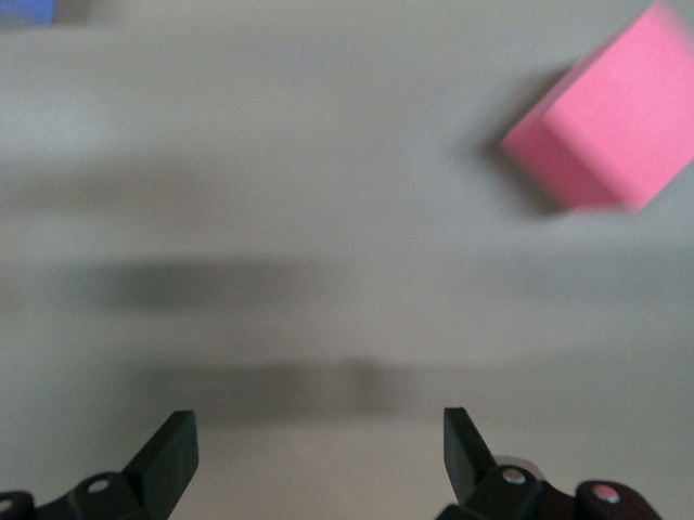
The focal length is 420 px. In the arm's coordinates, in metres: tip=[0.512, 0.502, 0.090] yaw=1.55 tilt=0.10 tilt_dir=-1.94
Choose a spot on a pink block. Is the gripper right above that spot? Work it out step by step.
Pink block: pixel (608, 138)
Where the gripper would land: (344, 347)
Offset right in the picture: about 0.121 m
Offset up in the picture: about 0.111 m
Picture right, in the arm's axes = (cos(yaw), sin(yaw)) = (cos(1.55), sin(1.55)) = (0.021, 1.000)
Picture up, in the arm's axes = (-sin(yaw), cos(yaw)) = (-1.000, 0.021)
Move = offset right * picture right + offset up * picture up = 0.121 * (0.021, 1.000) + 0.111 * (-1.000, 0.021) = (-0.108, 0.123) m
Goal = tip + move = (0.512, 0.502) + (-0.108, 0.123) = (0.404, 0.625) m
Length of the move = sqrt((-0.108)^2 + 0.123^2) = 0.164 m
Lined up (within 0.02 m)? 0.164 >= 0.02, so no
